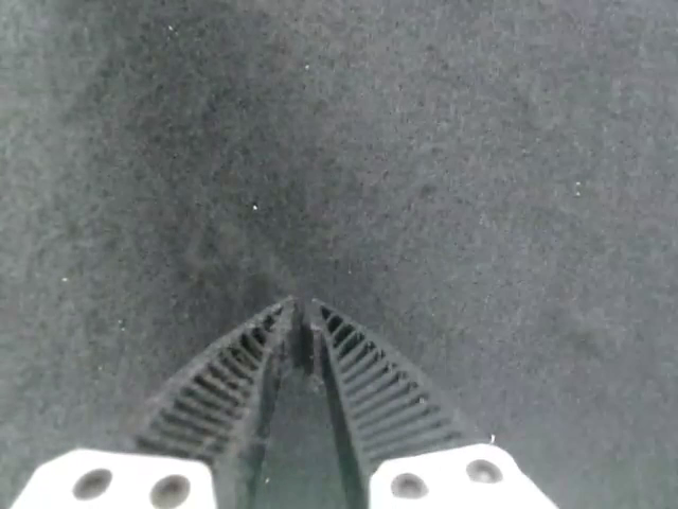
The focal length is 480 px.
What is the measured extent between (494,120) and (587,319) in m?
0.074

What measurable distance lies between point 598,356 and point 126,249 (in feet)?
0.509

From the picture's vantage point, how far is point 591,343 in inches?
6.43

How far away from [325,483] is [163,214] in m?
0.092

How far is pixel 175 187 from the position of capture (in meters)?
0.140

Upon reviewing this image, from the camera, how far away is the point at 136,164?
13.9cm

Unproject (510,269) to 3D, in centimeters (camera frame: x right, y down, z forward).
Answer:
(5.8, 0.7, 15.8)

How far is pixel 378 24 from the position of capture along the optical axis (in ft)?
0.483

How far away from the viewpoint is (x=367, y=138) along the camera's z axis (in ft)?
0.486

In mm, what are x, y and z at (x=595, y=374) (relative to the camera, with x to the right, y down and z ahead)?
(89, 43, 163)

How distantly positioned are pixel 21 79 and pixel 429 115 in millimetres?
120

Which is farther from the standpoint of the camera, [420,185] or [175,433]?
[420,185]

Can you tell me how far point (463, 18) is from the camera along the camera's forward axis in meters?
0.151

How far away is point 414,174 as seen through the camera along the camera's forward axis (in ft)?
0.496

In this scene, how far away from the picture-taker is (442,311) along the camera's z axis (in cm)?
15.5

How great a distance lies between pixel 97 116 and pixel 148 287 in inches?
2.01

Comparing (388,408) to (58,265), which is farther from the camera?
(58,265)

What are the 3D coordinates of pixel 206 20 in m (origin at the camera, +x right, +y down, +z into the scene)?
(-0.037, -0.067, 0.142)

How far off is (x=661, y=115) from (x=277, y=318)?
0.474 feet

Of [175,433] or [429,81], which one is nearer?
[175,433]

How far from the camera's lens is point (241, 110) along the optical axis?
14.2 cm
